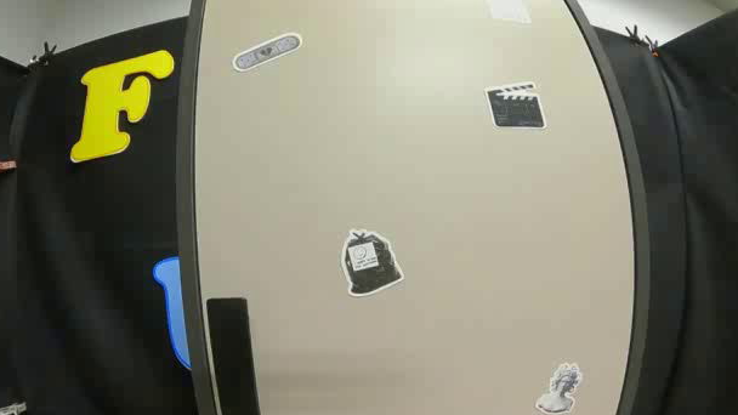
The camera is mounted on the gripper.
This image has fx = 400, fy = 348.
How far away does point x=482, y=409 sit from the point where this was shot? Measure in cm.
26.1 centimeters
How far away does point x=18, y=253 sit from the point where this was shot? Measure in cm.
65.6 centimeters
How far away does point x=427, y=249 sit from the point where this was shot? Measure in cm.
28.2 centimeters
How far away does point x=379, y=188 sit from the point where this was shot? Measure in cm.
29.2 centimeters
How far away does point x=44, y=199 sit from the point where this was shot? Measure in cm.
70.1 centimeters
